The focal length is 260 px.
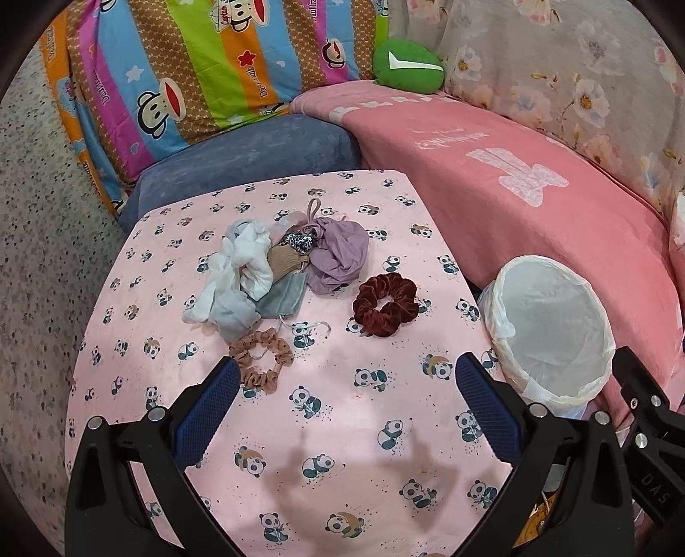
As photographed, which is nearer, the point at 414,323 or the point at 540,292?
the point at 414,323

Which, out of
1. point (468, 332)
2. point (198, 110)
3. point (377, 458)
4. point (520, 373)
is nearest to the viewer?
point (377, 458)

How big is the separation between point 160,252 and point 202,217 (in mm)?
114

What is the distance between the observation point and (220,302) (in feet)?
0.937

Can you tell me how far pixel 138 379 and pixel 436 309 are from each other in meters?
0.419

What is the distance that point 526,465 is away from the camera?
0.144 feet

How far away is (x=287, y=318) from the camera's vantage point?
320 mm

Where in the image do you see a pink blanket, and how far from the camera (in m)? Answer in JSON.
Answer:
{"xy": [535, 180], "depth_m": 0.464}

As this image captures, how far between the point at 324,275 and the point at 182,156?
825 mm

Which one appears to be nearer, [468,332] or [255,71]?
[468,332]

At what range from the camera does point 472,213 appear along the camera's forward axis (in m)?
0.491

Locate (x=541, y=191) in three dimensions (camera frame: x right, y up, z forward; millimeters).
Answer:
(419, 194, 436)

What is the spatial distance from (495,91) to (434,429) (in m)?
1.236

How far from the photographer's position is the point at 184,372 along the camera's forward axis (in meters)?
0.271

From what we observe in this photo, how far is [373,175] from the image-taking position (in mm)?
535

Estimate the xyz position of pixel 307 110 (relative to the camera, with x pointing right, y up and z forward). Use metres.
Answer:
(-0.164, 0.672, 0.878)

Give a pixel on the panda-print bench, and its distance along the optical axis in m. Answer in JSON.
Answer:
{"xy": [385, 429], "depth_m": 0.234}

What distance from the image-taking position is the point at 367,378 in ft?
0.886

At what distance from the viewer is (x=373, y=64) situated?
955mm
